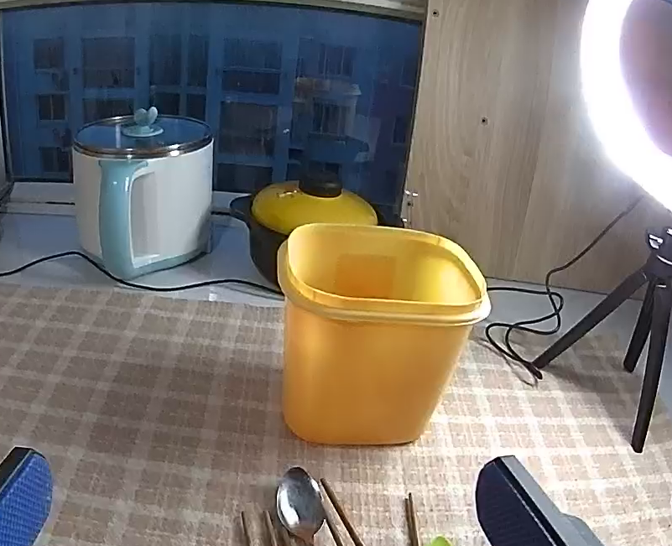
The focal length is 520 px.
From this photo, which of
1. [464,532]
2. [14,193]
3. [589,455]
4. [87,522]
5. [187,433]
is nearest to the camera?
[87,522]

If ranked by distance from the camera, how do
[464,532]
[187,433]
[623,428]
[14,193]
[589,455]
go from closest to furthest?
[464,532]
[187,433]
[589,455]
[623,428]
[14,193]

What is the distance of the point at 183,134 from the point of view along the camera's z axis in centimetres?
56.2

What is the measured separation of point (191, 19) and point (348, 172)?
0.31 m

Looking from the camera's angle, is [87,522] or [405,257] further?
[405,257]

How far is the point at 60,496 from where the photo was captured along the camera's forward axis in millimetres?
297

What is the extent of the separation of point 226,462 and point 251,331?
168 mm

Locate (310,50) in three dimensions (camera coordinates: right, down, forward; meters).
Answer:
(-0.026, -0.304, 0.662)

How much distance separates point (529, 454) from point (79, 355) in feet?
1.36

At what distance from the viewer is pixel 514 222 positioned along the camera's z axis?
0.67 m

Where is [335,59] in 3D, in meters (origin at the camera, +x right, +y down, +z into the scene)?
(0.006, -0.292, 0.670)

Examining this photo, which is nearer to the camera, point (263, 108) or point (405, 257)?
point (405, 257)

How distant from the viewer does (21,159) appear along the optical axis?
697 mm

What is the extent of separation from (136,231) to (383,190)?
1.253 feet

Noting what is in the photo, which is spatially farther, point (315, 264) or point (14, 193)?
point (14, 193)

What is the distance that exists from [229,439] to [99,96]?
21.58 inches

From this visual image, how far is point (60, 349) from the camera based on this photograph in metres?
0.43

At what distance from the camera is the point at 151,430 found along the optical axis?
0.37m

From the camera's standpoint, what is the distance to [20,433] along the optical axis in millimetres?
334

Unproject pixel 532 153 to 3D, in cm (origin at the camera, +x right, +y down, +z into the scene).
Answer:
(25.9, -15.6, 63.0)

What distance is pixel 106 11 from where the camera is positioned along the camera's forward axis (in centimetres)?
60.6

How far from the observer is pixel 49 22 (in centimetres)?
60.0

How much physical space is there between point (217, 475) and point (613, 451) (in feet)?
1.19
